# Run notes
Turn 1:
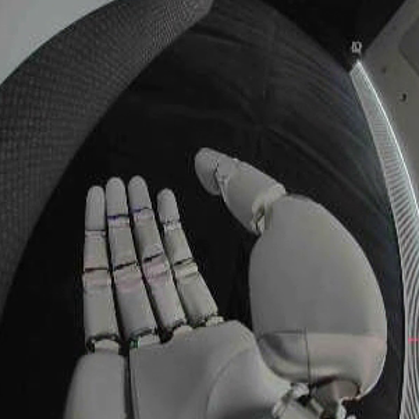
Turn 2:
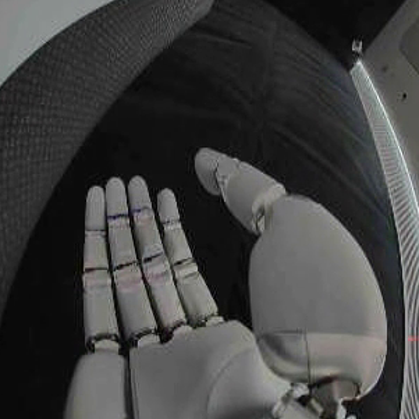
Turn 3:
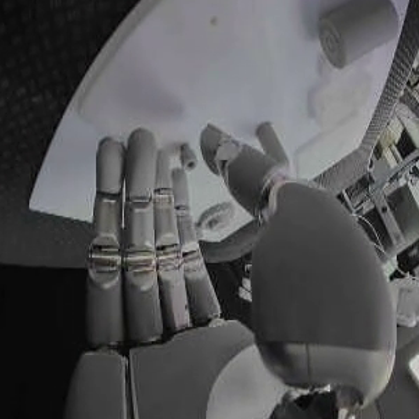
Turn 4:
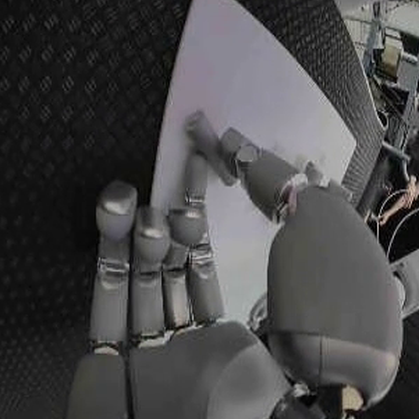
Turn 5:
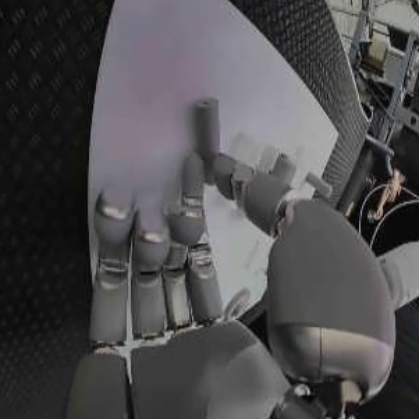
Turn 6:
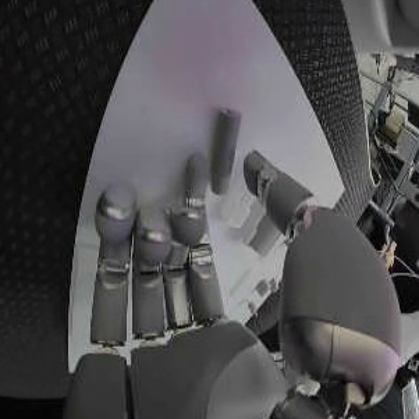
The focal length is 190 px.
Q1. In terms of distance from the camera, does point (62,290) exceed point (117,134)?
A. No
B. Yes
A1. B

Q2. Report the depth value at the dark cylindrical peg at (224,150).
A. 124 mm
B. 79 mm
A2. A

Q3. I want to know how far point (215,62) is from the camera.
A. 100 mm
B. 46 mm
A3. A

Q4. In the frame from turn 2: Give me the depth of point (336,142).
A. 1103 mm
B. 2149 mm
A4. A

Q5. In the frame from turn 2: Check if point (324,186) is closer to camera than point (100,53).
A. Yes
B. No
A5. B

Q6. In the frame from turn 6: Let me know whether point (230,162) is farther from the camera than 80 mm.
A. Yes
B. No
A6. A

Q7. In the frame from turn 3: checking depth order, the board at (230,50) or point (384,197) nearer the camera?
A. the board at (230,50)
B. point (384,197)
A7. A

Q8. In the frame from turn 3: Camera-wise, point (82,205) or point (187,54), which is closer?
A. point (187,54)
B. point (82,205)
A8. A

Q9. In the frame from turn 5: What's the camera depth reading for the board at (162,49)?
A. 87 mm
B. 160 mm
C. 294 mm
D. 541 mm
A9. A

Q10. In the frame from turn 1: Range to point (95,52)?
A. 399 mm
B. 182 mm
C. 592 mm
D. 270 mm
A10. B

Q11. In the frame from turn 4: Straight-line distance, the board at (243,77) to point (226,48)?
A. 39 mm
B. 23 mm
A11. B

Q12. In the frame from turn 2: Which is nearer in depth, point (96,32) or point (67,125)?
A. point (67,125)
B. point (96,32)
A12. B

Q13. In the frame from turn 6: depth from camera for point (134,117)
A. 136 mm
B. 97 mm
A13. B

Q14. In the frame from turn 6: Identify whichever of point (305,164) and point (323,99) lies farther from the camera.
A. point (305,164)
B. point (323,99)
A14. A

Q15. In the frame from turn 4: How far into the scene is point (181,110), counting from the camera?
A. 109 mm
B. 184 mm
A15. A

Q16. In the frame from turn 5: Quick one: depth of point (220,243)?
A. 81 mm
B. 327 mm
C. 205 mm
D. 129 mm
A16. C

